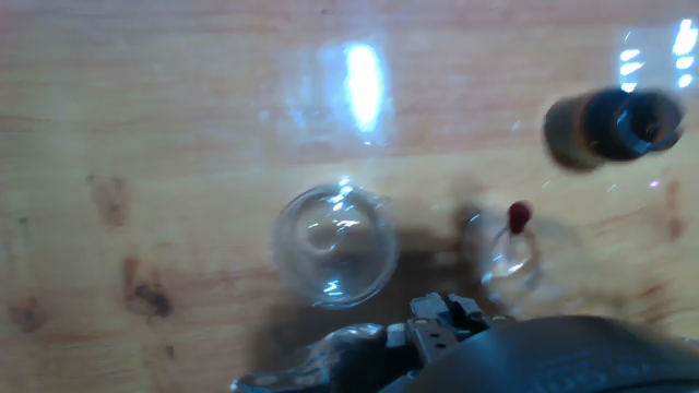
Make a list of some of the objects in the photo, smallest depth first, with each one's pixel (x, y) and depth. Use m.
- dark glass bottle: [589, 131]; 0.338 m
- clear glass cup: [335, 246]; 0.412 m
- clear bottle with red cap: [530, 266]; 0.420 m

